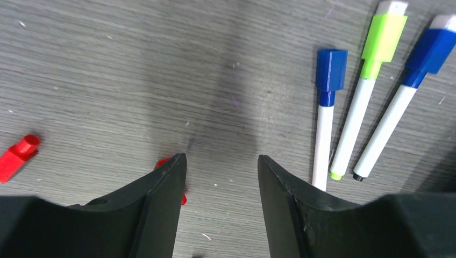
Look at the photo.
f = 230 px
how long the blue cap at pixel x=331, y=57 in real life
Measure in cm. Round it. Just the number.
3
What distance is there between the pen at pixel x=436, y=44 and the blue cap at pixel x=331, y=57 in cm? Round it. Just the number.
6
